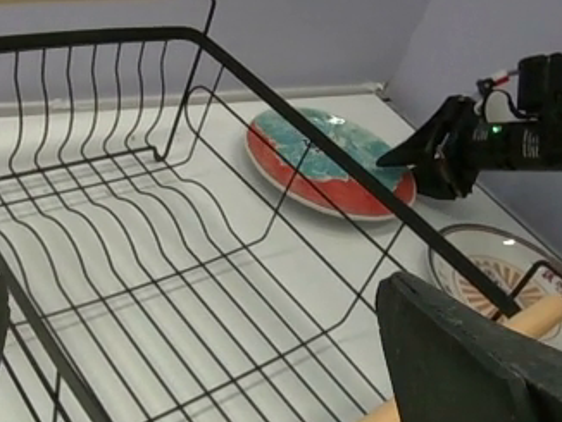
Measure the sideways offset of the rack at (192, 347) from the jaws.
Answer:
0.6 inches left
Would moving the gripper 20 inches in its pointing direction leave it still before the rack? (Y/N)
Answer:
N
